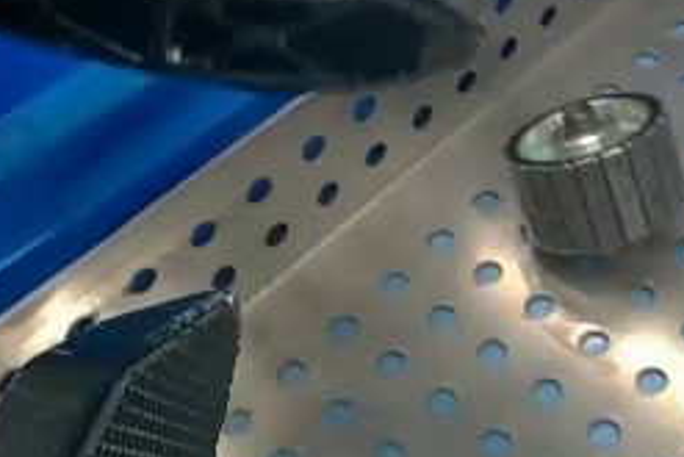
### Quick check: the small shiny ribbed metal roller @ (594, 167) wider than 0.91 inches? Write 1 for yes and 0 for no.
1

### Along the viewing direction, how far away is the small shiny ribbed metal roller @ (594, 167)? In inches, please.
Close to 8.9 inches.

